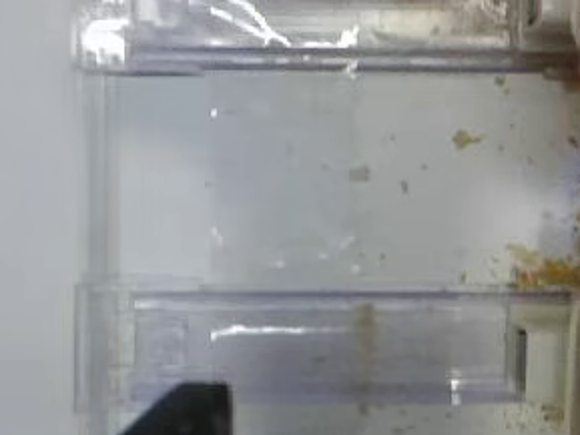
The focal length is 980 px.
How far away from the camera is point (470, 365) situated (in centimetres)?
30.0

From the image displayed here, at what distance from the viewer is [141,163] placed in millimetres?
312

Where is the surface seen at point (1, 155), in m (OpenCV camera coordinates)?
(-0.087, -0.019, 0.317)

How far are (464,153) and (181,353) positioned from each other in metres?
0.107

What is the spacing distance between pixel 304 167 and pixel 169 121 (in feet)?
0.142

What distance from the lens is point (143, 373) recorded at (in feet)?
1.028

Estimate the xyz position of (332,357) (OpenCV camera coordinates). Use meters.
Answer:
(0.013, 0.044, 0.305)

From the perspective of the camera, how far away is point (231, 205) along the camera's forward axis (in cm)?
30.9

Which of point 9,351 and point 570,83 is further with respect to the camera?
point 9,351

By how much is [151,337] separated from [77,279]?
1.13 inches

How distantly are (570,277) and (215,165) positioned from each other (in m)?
0.115

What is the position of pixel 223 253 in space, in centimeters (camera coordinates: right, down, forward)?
(-2.0, 1.1, 30.9)

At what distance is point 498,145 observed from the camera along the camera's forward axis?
0.297m

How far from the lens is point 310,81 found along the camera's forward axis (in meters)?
0.305

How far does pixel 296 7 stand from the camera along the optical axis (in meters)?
0.304

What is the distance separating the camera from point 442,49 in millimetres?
299

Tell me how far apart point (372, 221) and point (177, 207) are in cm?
6.0

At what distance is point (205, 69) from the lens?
0.308m

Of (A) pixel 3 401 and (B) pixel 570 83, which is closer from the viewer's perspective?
(B) pixel 570 83

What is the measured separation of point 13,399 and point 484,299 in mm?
148
